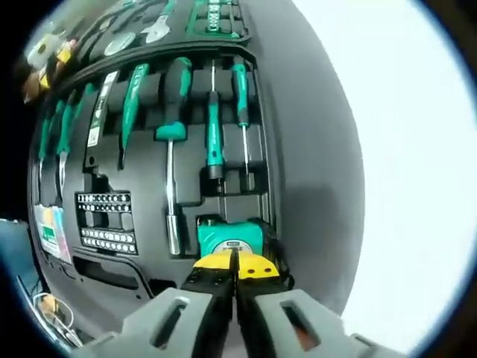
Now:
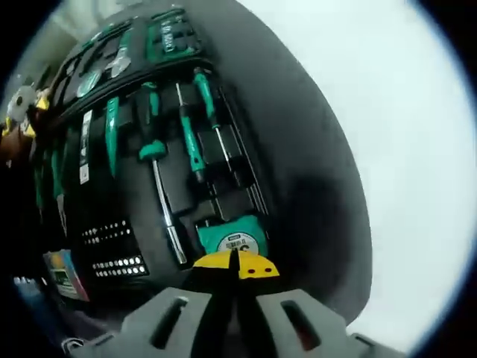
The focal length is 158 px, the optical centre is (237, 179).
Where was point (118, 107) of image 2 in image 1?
[146, 75]
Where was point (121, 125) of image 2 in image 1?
[144, 96]
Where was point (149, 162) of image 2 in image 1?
[165, 143]
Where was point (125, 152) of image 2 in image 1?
[142, 125]
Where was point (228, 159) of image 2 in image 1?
[247, 162]
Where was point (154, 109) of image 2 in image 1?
[183, 87]
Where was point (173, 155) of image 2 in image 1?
[191, 142]
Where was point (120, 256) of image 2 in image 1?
[112, 230]
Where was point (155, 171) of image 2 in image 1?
[169, 154]
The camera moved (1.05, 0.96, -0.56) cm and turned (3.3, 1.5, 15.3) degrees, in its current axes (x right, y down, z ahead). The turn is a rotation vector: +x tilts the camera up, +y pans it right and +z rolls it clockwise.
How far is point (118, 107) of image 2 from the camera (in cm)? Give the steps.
Match in image 1: (146, 75)
Lens distortion: too large to triangulate
Depth: about 13.4 cm
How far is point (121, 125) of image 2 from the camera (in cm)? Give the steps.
Match in image 1: (144, 96)
Lens distortion: too large to triangulate
Depth: about 13.1 cm
